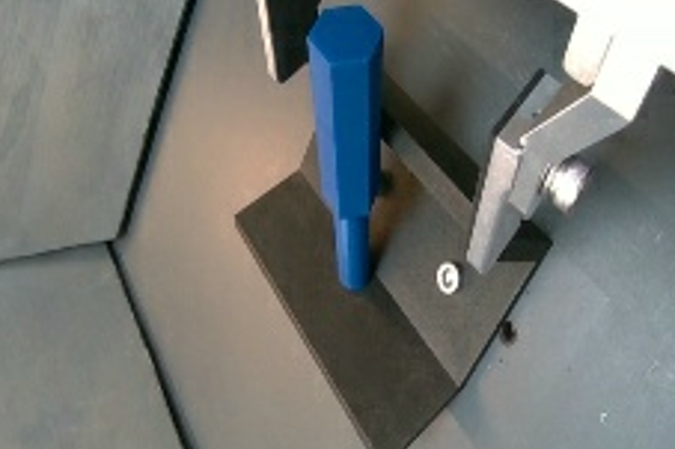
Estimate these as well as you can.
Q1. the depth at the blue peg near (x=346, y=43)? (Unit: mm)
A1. 134

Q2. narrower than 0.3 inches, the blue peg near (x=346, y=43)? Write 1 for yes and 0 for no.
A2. 0

